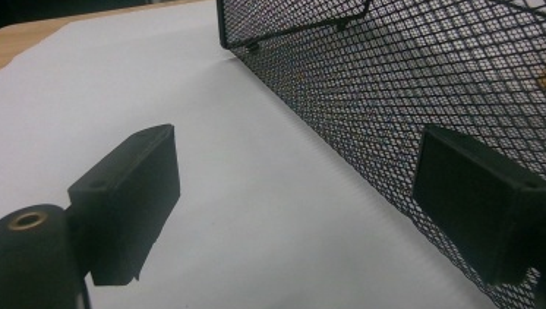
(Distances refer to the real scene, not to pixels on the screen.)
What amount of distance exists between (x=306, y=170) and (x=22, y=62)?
27.4cm

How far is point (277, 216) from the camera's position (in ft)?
0.540

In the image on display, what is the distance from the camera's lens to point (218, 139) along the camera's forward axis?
0.208m

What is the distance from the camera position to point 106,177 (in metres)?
0.073

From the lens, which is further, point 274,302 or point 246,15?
point 246,15

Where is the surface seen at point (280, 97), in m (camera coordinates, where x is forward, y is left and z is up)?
(0.244, -0.006, 0.044)

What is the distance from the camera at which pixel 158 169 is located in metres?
0.092

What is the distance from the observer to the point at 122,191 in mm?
73

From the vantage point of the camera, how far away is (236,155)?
0.647 ft

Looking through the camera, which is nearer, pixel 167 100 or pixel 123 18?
pixel 167 100

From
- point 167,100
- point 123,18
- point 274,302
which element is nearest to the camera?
point 274,302

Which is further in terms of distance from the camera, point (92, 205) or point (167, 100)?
point (167, 100)

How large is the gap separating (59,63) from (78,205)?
0.272m

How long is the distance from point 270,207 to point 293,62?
16.0 cm

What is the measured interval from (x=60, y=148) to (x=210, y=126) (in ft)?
0.307

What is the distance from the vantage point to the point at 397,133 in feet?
0.699

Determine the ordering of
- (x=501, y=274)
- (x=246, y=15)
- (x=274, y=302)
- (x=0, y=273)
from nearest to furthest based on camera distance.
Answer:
(x=0, y=273), (x=501, y=274), (x=274, y=302), (x=246, y=15)

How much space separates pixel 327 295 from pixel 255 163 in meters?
0.086

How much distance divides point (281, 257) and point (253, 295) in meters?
0.021

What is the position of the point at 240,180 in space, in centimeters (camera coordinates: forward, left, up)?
(18.2, 1.8, -1.5)

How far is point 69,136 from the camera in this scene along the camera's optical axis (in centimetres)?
20.7

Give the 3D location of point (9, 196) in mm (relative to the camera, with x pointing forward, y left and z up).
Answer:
(170, 142, -23)

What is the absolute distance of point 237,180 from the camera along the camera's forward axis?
0.182 meters
